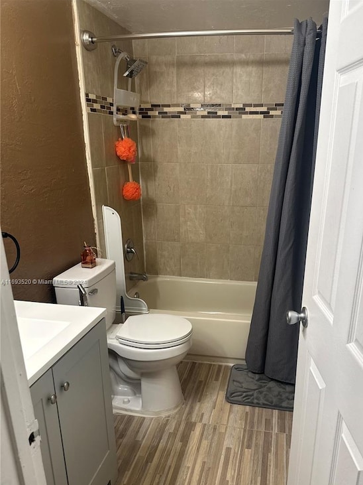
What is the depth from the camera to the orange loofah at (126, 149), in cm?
248.4
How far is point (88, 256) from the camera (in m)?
2.02
